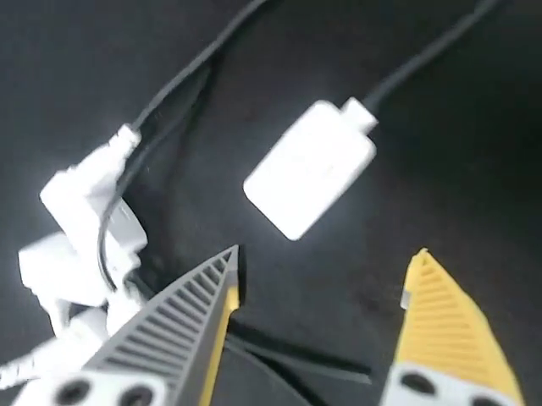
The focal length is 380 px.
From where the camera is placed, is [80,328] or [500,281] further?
[80,328]

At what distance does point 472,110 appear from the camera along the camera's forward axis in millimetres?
145

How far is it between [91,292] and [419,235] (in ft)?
0.53

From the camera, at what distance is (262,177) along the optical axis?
0.516ft

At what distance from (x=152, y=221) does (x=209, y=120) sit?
0.06m

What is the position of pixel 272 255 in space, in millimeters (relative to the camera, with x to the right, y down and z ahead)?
(5, 27, 185)

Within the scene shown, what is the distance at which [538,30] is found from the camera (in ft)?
0.43

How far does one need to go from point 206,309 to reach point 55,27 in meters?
0.19

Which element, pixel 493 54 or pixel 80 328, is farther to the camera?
pixel 80 328

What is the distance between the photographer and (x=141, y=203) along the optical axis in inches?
8.17

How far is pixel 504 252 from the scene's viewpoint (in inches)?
5.87

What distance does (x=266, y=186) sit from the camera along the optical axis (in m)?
0.16

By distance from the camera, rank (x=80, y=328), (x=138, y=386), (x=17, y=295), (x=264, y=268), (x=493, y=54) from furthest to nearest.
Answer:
(x=17, y=295)
(x=80, y=328)
(x=264, y=268)
(x=493, y=54)
(x=138, y=386)

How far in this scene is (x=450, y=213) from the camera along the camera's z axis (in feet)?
0.50

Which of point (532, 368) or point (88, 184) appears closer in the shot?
point (532, 368)

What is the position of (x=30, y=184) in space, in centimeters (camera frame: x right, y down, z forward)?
(-14.1, -0.8, 23.6)

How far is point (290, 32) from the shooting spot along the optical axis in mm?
163

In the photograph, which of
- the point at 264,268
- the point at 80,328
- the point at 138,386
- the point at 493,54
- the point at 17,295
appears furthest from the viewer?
the point at 17,295

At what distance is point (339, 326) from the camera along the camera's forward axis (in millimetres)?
179

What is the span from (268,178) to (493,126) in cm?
8.6

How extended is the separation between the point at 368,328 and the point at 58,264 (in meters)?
0.16

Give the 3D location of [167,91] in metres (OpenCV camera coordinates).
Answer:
(-0.046, -0.052, 0.189)

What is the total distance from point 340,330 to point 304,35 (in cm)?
13.2
